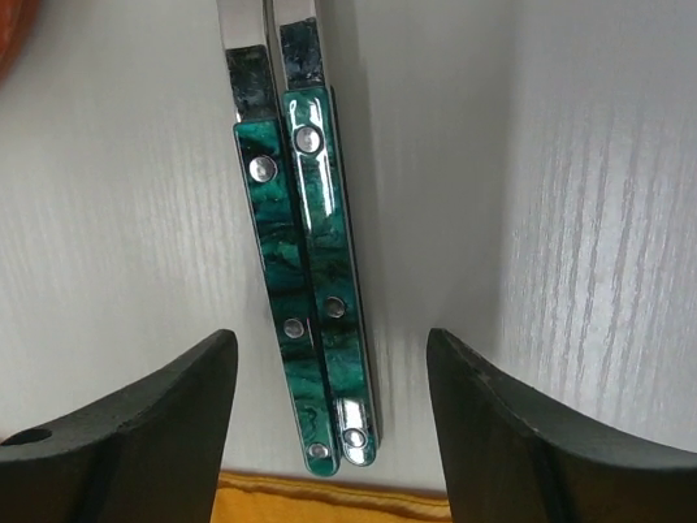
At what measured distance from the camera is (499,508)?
84 millimetres

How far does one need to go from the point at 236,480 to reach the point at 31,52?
6.00 inches

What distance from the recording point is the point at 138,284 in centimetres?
16.3

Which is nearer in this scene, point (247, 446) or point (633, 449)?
point (633, 449)

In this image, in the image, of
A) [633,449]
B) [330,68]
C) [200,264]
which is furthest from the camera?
[200,264]

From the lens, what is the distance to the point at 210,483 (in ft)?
0.38

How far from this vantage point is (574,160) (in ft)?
0.41

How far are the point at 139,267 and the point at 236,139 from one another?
0.06m

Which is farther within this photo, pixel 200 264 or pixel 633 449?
pixel 200 264

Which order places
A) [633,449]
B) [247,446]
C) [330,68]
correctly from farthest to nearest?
[247,446]
[330,68]
[633,449]

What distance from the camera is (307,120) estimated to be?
126mm

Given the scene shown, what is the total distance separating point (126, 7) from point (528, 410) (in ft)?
0.45

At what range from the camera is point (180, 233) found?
154 mm

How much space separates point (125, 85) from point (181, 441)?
101 millimetres

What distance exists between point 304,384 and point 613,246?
0.09 metres

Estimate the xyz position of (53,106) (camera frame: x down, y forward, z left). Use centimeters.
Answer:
(-4.6, 14.8, 8.7)

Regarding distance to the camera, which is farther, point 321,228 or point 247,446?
point 247,446

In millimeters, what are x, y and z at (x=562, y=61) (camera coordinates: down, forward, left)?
(-46, 119, -50)

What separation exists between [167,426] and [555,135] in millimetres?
107

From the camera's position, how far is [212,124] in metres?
0.14

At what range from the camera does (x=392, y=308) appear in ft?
0.49

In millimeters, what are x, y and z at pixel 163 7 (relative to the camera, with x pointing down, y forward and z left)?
(-67, 133, 49)

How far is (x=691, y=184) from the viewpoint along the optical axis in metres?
0.12
